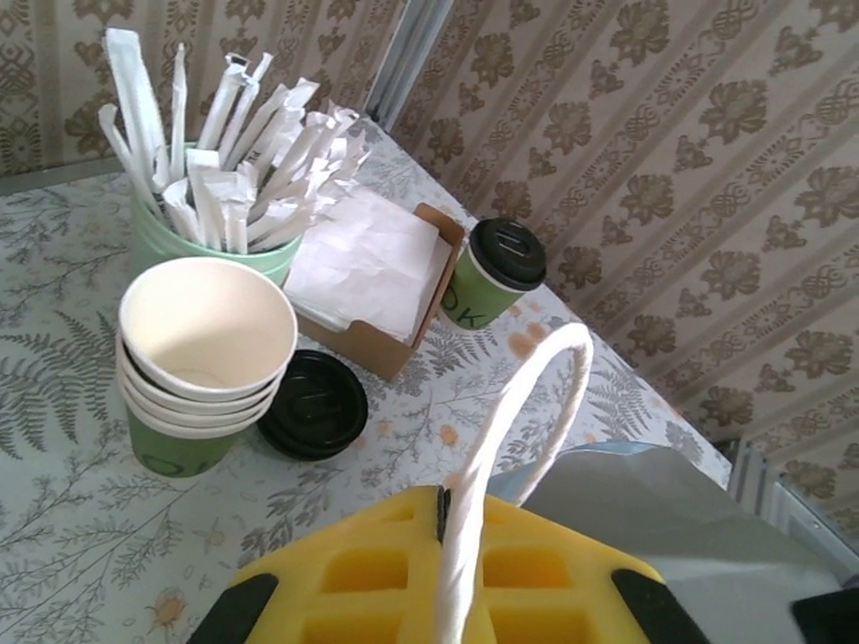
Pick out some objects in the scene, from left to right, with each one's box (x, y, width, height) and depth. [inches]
- white sugar stick packet: [98, 103, 62, 113], 10.2 in
- white sugar stick packet: [105, 28, 64, 161], 11.5 in
- green paper cup: [118, 258, 180, 144], 12.6 in
- green plastic container: [129, 193, 173, 93], 12.1 in
- white sugar stick packet: [162, 178, 43, 68], 10.7 in
- white sugar stick packet: [169, 43, 19, 139], 12.4 in
- white sugar stick packet: [187, 149, 36, 101], 9.9 in
- white sugar stick packet: [197, 54, 51, 96], 13.0 in
- white sugar stick packet: [200, 164, 56, 90], 10.2 in
- white sugar stick packet: [219, 52, 53, 114], 13.3 in
- black plastic lid: [258, 350, 110, 110], 16.9 in
- brown cardboard box: [298, 204, 166, 177], 18.8 in
- green paper cup: [442, 219, 104, 112], 19.9 in
- black plastic lid: [470, 219, 76, 72], 20.2 in

